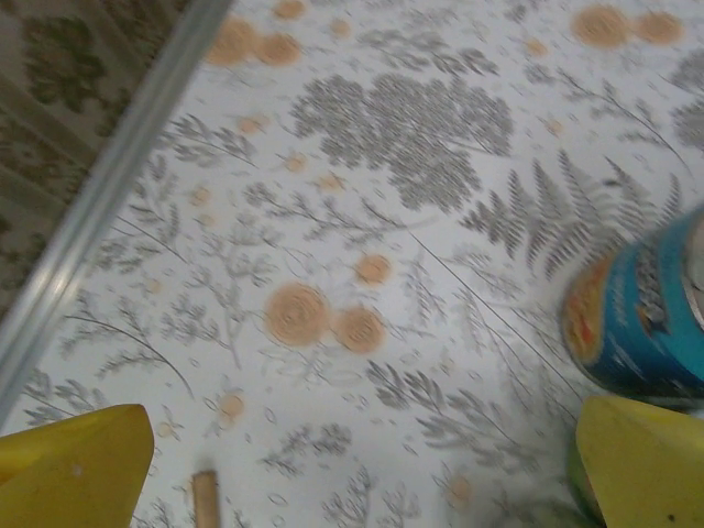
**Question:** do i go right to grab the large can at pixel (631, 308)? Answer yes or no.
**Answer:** yes

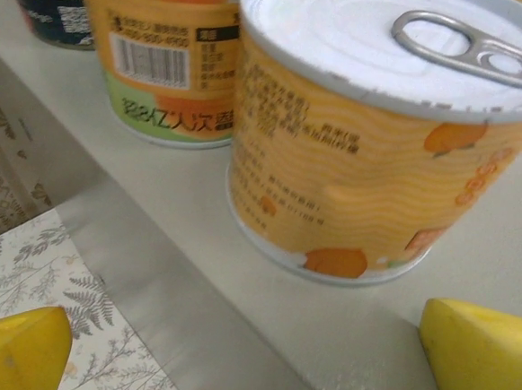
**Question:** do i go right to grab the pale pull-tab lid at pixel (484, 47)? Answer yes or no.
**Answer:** yes

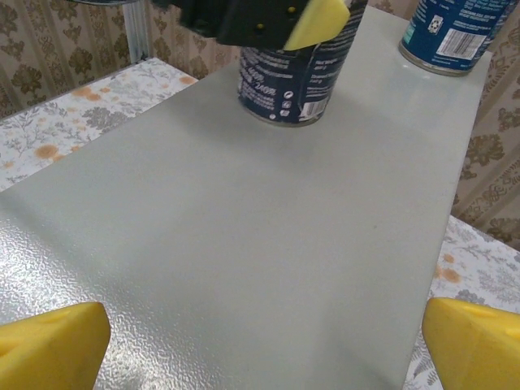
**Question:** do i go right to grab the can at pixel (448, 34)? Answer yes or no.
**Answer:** yes

